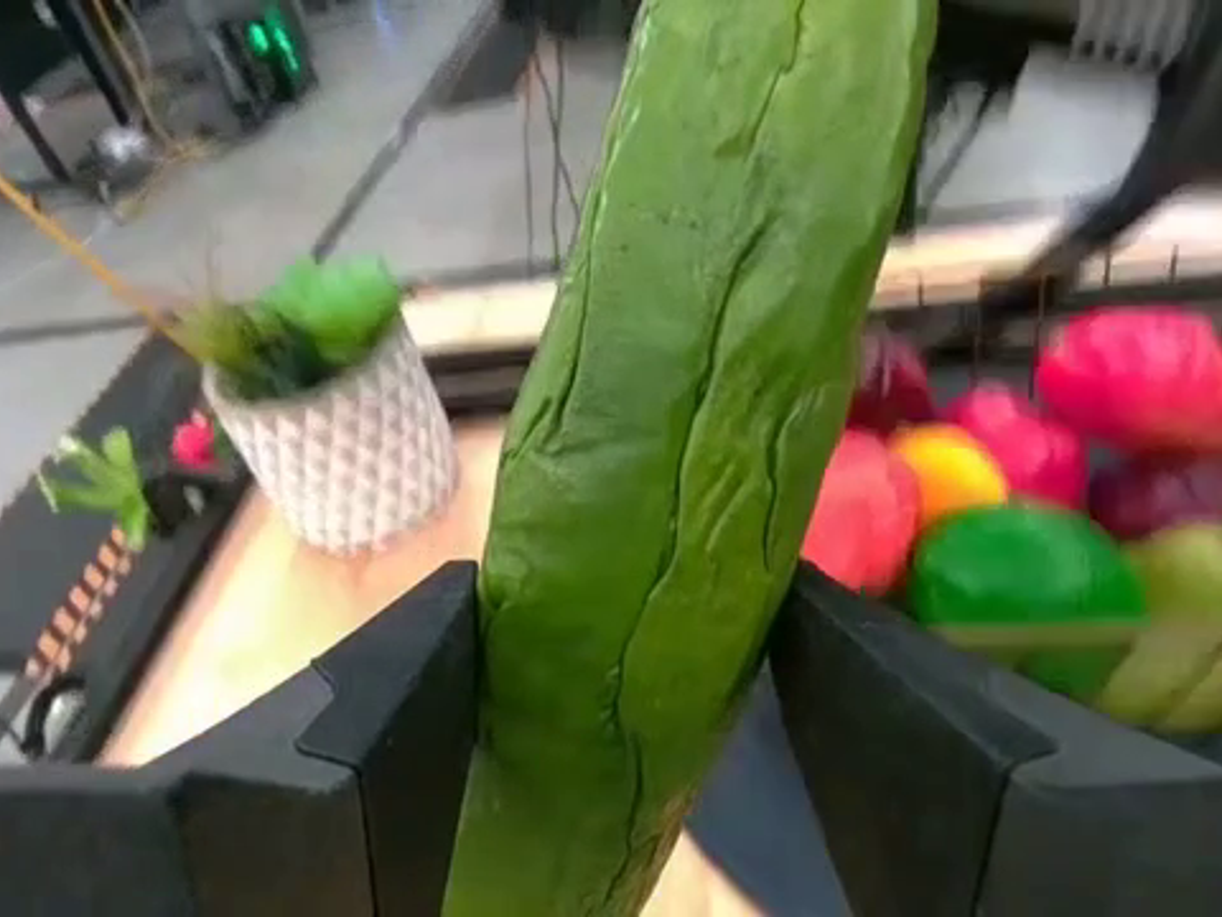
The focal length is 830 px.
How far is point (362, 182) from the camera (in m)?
3.465
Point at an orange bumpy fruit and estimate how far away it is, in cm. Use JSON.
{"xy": [938, 449], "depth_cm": 35.2}
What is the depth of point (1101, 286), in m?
0.535
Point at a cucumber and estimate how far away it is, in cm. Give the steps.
Pixel: (678, 416)
Edges: (519, 402), (812, 496)
Apparent size = √((812 − 519)² + (496 − 402)²) = 308 px
True size ≈ 3.4 cm
Depth = focal length × true size ÷ apparent size = 830 × 3.4 ÷ 308 = 9.2 cm
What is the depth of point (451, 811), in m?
0.089
